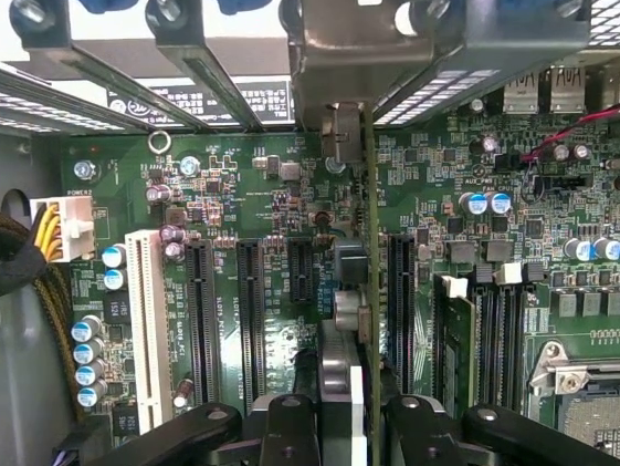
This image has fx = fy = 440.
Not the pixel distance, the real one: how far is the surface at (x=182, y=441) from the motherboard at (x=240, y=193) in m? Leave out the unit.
0.106
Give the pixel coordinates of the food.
Not found
